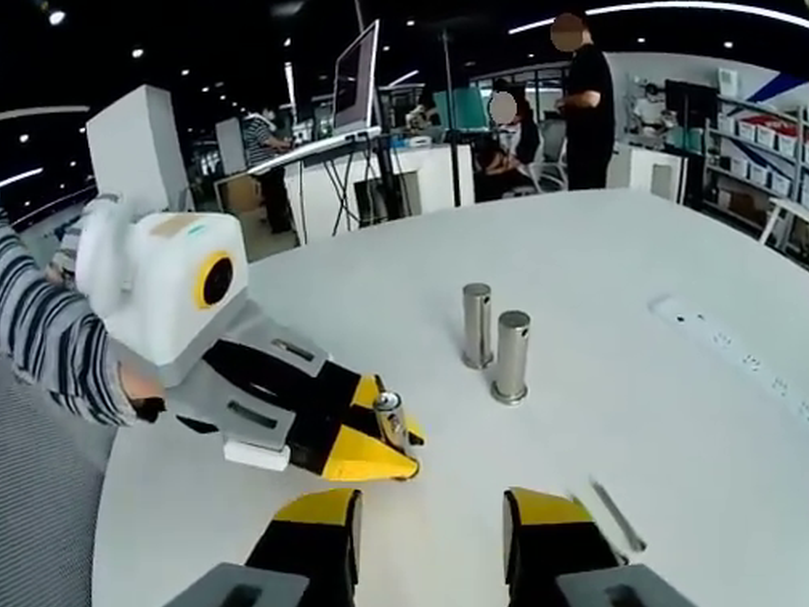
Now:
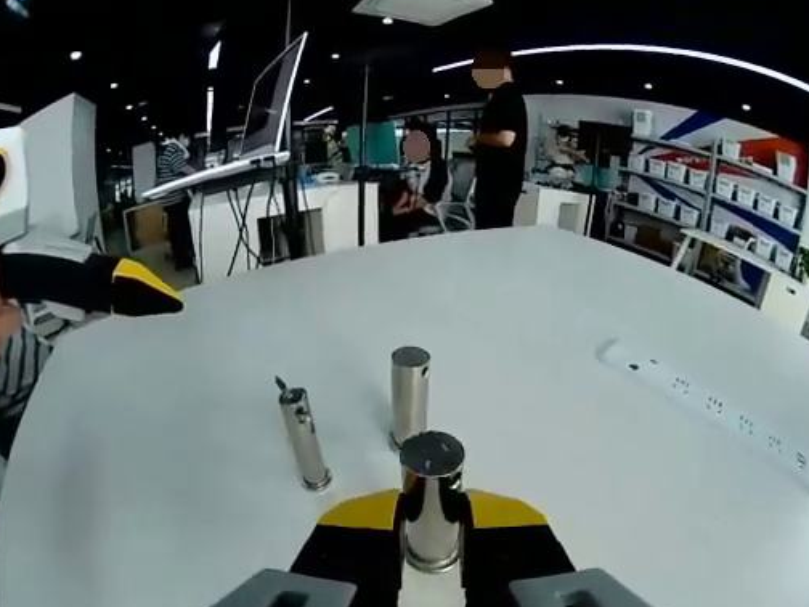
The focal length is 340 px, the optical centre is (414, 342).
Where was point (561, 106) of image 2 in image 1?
[645, 65]
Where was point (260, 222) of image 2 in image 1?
[357, 186]
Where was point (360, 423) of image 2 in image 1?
[443, 346]
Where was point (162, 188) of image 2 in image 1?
[259, 167]
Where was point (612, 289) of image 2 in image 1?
[680, 252]
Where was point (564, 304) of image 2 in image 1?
[630, 262]
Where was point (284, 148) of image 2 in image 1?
[375, 123]
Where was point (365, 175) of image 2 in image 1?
[456, 139]
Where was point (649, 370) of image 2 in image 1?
[695, 324]
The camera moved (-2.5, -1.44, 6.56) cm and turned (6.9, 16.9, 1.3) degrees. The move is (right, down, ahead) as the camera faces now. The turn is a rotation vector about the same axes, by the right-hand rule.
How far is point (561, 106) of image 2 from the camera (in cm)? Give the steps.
Same point in image 1: (645, 65)
Lens distortion: too large to triangulate
Depth by eye ≈ 447.2 cm
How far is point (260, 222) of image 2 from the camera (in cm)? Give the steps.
Same point in image 1: (357, 186)
Lens distortion: too large to triangulate
Depth by eye ≈ 178.4 cm
